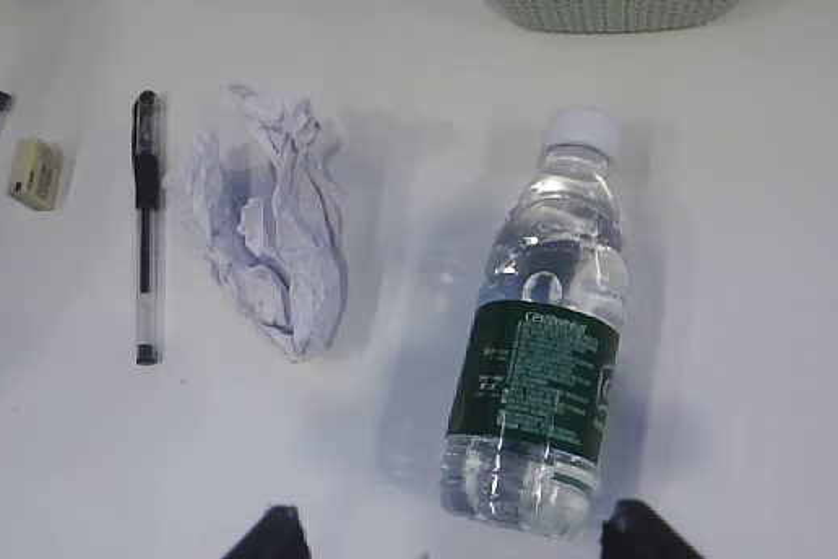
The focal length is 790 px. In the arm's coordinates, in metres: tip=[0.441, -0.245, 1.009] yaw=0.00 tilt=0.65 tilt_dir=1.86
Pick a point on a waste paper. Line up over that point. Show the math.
Waste paper: at (278, 221)
Spot straight below the gripper: (541, 517)
Offset right in the picture: about -0.110 m
Offset up in the picture: about 0.125 m
Picture right, in the arm's axes = (cos(yaw), sin(yaw)) = (cos(0.00), sin(0.00)) = (1.000, 0.000)
Picture up, in the arm's axes = (-sin(yaw), cos(yaw)) = (0.000, 1.000)
Move = offset right * picture right + offset up * picture up = -0.110 * (1.000, 0.000) + 0.125 * (0.000, 1.000) = (-0.110, 0.125) m
Goal = tip + move = (0.441, -0.245) + (-0.110, 0.125) = (0.331, -0.120) m
Length of the move = sqrt((-0.110)^2 + 0.125^2) = 0.167 m
Already lined up (within 0.02 m)? 0.167 >= 0.02, so no
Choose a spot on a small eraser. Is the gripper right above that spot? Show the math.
Small eraser: at (36, 171)
Spot straight below the gripper: (541, 517)
Offset right in the picture: about -0.259 m
Offset up in the picture: about 0.177 m
Picture right, in the arm's axes = (cos(yaw), sin(yaw)) = (cos(0.00), sin(0.00)) = (1.000, 0.000)
Picture up, in the arm's axes = (-sin(yaw), cos(yaw)) = (0.000, 1.000)
Move = offset right * picture right + offset up * picture up = -0.259 * (1.000, 0.000) + 0.177 * (0.000, 1.000) = (-0.259, 0.177) m
Goal = tip + move = (0.441, -0.245) + (-0.259, 0.177) = (0.182, -0.068) m
Length of the move = sqrt((-0.259)^2 + 0.177^2) = 0.314 m
Lined up (within 0.02 m)? 0.314 >= 0.02, so no
